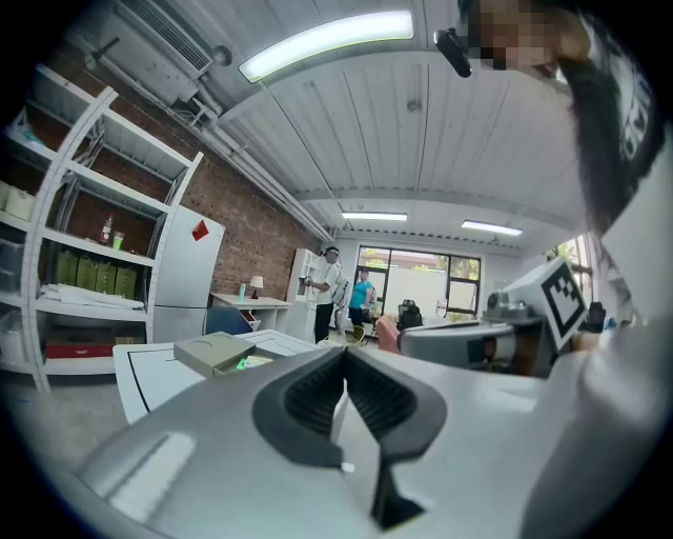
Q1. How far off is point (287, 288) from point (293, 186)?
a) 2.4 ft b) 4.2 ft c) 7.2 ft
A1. c

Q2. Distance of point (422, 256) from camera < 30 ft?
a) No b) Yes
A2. b

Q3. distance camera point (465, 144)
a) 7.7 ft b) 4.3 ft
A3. b

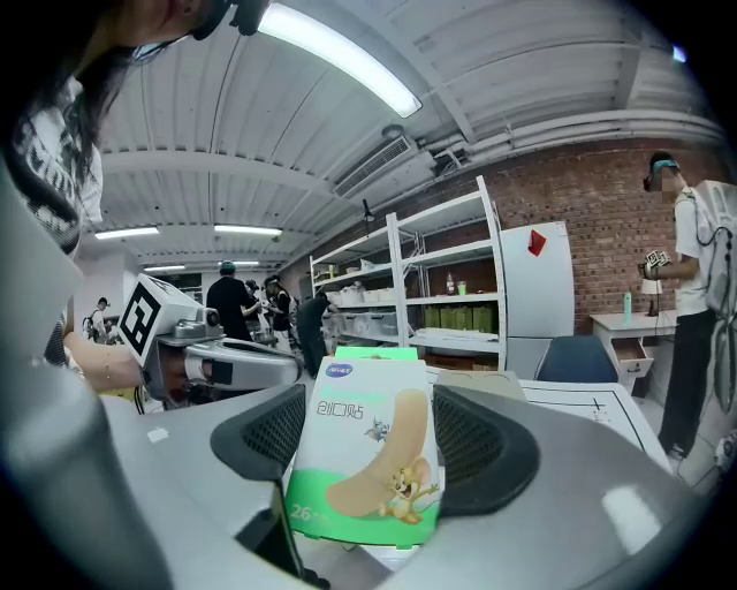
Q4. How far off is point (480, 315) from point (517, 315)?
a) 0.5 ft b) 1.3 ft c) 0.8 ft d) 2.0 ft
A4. b

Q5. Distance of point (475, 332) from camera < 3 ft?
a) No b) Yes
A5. a

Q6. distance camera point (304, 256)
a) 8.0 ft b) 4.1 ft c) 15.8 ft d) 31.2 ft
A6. c

